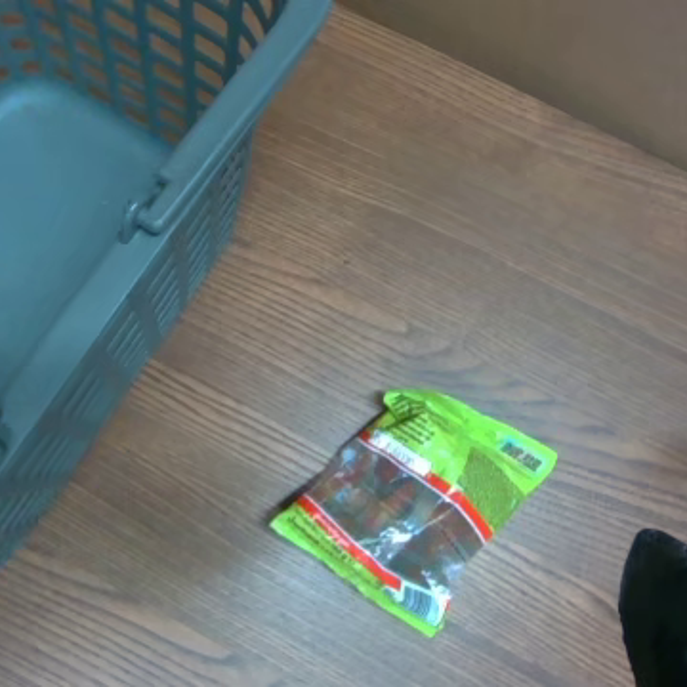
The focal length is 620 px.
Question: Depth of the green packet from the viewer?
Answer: 44.3 centimeters

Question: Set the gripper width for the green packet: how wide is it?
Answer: 12.1 centimeters

